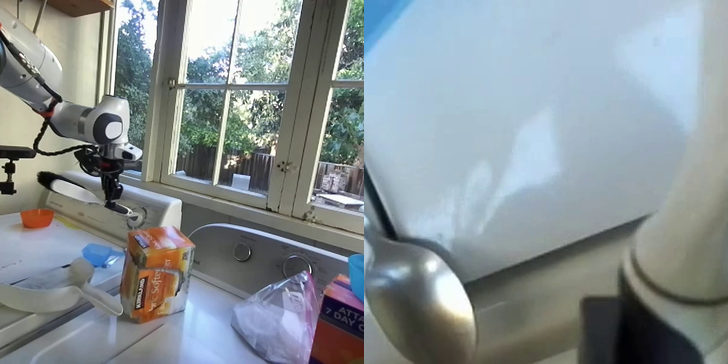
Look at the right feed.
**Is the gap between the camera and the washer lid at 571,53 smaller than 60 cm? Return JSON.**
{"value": true}

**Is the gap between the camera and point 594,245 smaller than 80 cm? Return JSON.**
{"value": true}

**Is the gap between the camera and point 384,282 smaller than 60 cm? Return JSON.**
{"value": true}

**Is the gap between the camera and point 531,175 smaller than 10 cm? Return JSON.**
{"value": false}

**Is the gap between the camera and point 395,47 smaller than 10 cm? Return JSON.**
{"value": false}

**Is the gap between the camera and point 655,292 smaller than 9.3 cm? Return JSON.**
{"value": false}

